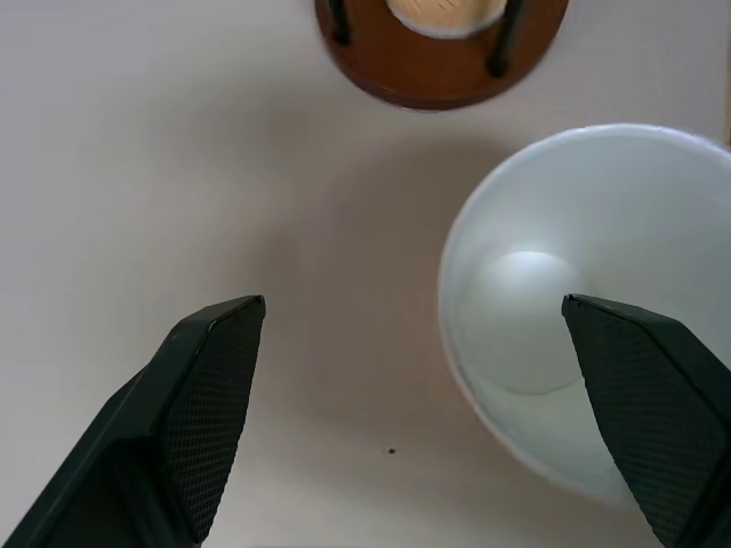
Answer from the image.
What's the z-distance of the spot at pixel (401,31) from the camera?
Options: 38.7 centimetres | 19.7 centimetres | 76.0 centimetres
19.7 centimetres
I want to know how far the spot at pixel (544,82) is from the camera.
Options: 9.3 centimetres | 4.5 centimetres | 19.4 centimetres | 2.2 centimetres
19.4 centimetres
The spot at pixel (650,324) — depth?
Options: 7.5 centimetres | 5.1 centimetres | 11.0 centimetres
7.5 centimetres
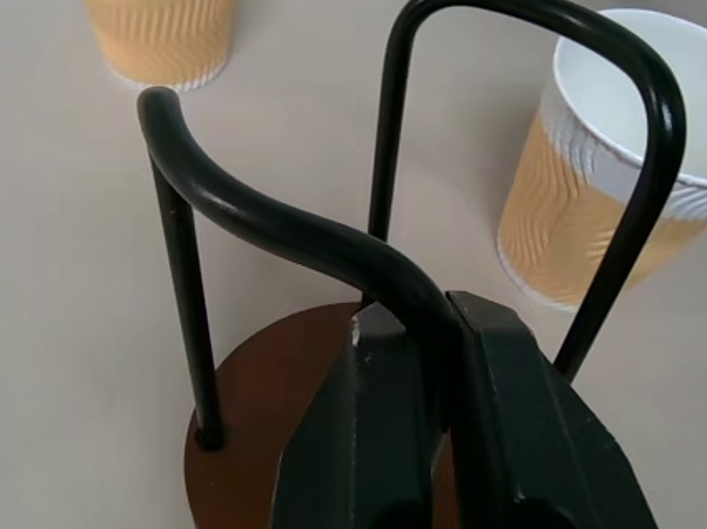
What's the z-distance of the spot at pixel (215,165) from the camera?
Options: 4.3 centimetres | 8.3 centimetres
8.3 centimetres
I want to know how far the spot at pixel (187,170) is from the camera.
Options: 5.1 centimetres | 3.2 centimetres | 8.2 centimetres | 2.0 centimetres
8.2 centimetres
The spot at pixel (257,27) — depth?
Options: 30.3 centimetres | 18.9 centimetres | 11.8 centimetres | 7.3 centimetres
30.3 centimetres
